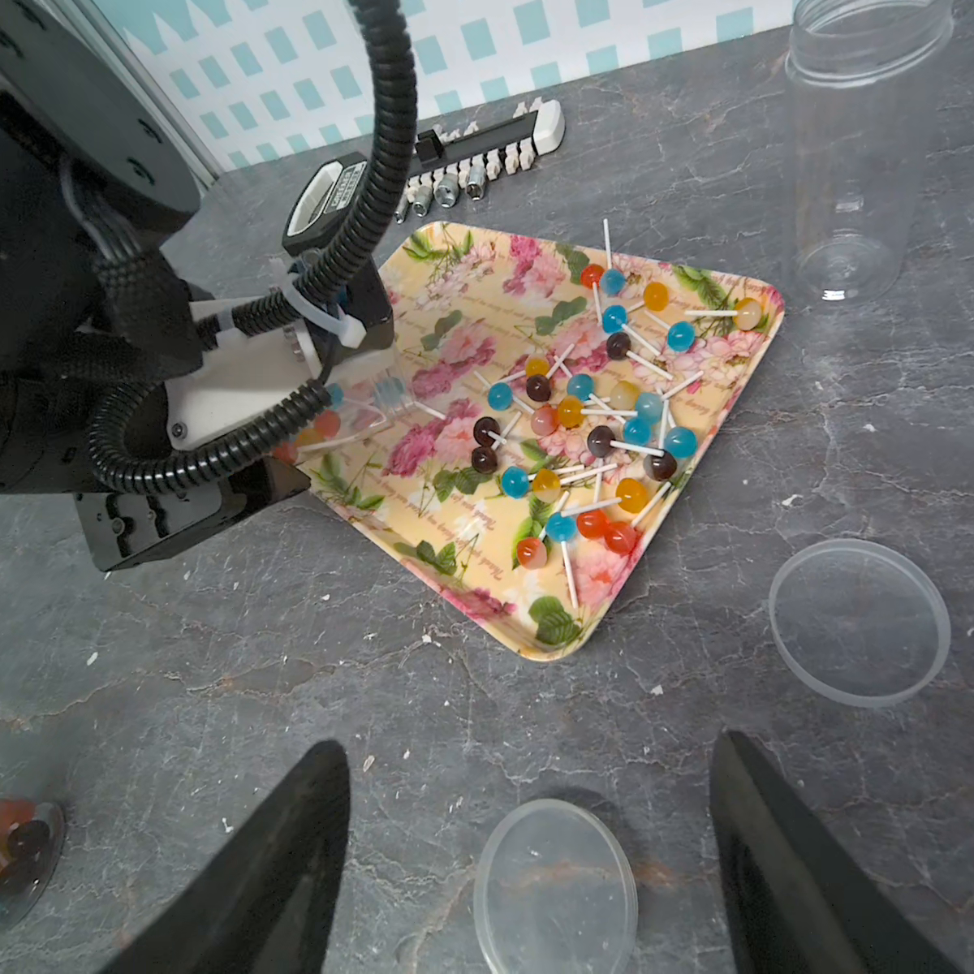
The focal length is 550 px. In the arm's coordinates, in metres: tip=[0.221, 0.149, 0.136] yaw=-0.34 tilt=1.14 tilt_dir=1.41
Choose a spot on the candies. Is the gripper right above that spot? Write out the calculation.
Candies: pixel (588, 412)
Going straight down, the gripper lands at: (656, 848)
Gap right in the picture: about -0.006 m
Gap up in the picture: about 0.175 m
Picture right, in the arm's axes = (cos(yaw), sin(yaw)) = (cos(-0.34), sin(-0.34)) = (0.943, -0.333)
Picture up, in the arm's axes = (-sin(yaw), cos(yaw)) = (0.333, 0.943)
Move = gap right * picture right + gap up * picture up = -0.006 * (0.943, -0.333) + 0.175 * (0.333, 0.943) = (0.053, 0.167) m
New position = tip + move = (0.221, 0.149) + (0.053, 0.167) = (0.274, 0.316) m
Distance to move = sqrt(0.053^2 + 0.167^2) = 0.175 m
Lined up (within 0.02 m)? 0.175 >= 0.02, so no
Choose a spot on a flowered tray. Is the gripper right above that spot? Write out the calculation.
Flowered tray: pixel (430, 506)
Going straight down, the gripper lands at: (656, 848)
Gap right in the picture: about -0.101 m
Gap up in the picture: about 0.150 m
Picture right, in the arm's axes = (cos(yaw), sin(yaw)) = (cos(-0.34), sin(-0.34)) = (0.943, -0.333)
Picture up, in the arm's axes = (-sin(yaw), cos(yaw)) = (0.333, 0.943)
Move = gap right * picture right + gap up * picture up = -0.101 * (0.943, -0.333) + 0.150 * (0.333, 0.943) = (-0.045, 0.175) m
New position = tip + move = (0.221, 0.149) + (-0.045, 0.175) = (0.176, 0.324) m
Distance to move = sqrt((-0.045)^2 + 0.175^2) = 0.181 m
Lined up (within 0.02 m)? 0.181 >= 0.02, so no
